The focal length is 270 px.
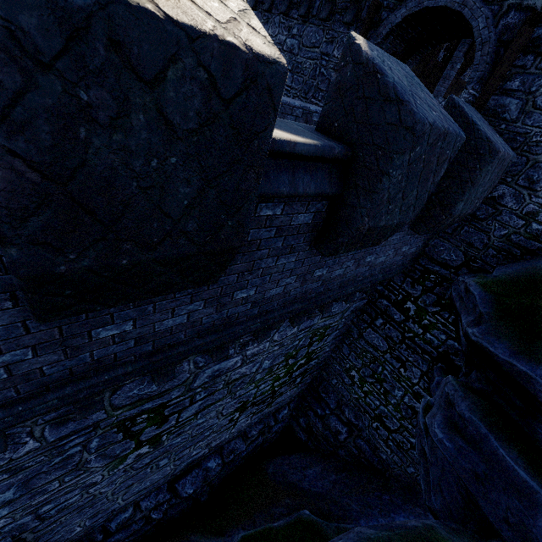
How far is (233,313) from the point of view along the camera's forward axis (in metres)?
3.65

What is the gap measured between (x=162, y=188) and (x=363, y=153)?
92.8 inches

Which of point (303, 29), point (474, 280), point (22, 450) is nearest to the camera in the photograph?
point (22, 450)

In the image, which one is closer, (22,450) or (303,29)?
(22,450)

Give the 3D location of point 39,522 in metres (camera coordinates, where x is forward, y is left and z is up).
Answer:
(5.14, 4.39, -4.78)

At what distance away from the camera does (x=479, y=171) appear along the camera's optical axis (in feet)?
15.1

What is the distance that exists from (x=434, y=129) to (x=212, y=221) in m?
2.51

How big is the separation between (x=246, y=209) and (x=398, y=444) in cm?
1041

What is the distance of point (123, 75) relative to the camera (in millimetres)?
1084

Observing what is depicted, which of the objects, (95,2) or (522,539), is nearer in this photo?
(95,2)

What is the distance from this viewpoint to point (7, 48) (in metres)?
0.88

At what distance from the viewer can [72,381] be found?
105 inches

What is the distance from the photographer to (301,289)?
14.5 feet

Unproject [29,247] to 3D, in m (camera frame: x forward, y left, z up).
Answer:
(1.26, 1.12, 0.11)

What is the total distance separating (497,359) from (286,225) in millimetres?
3577

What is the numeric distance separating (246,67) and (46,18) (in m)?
0.78

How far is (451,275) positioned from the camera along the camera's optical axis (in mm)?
6910

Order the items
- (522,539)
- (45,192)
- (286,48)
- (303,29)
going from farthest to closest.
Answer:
1. (286,48)
2. (303,29)
3. (522,539)
4. (45,192)

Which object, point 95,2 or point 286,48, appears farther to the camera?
point 286,48

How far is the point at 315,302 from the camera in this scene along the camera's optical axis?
17.6 ft

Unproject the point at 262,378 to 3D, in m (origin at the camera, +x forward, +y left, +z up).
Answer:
(7.56, 0.25, -2.99)

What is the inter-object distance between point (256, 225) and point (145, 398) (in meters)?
3.76

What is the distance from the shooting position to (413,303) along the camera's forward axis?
779cm
